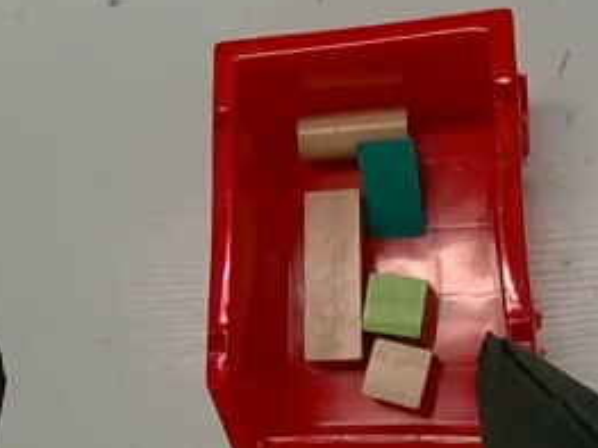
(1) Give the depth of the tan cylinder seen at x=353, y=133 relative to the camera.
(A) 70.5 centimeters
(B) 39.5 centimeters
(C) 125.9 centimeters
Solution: B
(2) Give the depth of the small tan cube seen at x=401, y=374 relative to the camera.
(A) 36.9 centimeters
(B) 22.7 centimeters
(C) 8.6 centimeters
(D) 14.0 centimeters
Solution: A
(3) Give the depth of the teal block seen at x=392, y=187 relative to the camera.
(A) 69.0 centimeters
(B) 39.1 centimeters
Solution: B
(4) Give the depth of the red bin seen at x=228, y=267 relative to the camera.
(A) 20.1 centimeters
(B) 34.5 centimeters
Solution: B
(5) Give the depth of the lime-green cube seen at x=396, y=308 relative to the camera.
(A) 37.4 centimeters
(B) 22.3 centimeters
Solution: A
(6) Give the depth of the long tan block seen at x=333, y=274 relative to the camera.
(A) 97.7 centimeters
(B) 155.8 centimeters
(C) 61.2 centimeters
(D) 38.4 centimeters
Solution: D
